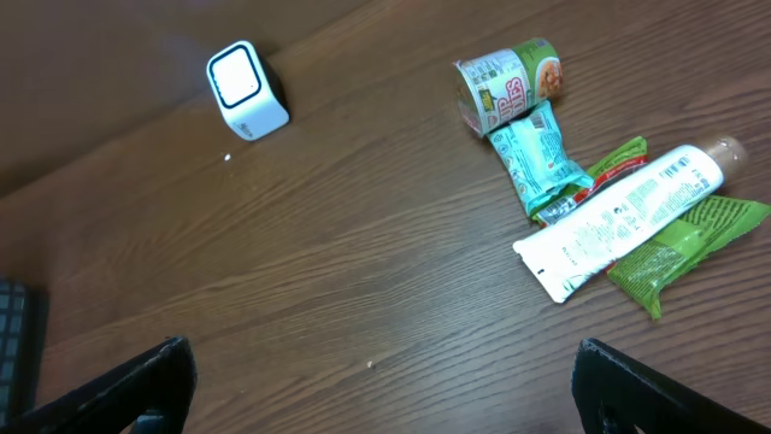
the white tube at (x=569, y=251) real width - 58mm.
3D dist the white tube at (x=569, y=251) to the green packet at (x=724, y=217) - 131mm.
